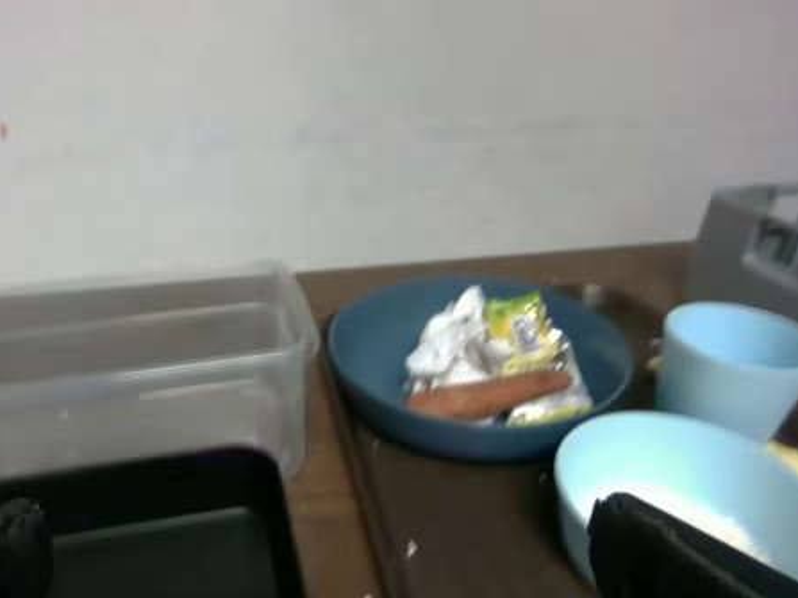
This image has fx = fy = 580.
Does moving the light blue cup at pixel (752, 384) leftward, as the camera sees it, eat into the gap between it and the sausage? yes
Which direction in the picture, left or right, would the light blue cup travel if it were pushed directly away from the gripper? right
If the next step is backing off from the sausage, which way, left or right in the camera image, should the gripper head? left
